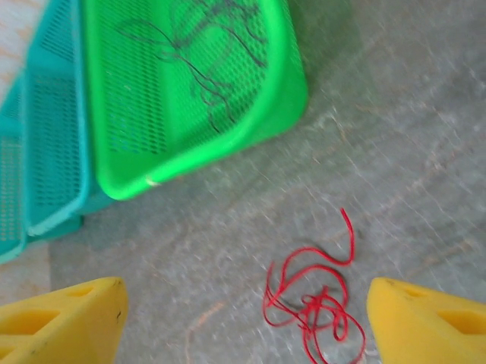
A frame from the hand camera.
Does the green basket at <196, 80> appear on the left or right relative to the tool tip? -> Left
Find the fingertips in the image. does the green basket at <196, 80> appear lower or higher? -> Higher
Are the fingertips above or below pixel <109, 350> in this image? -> Above
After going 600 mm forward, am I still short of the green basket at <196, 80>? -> No
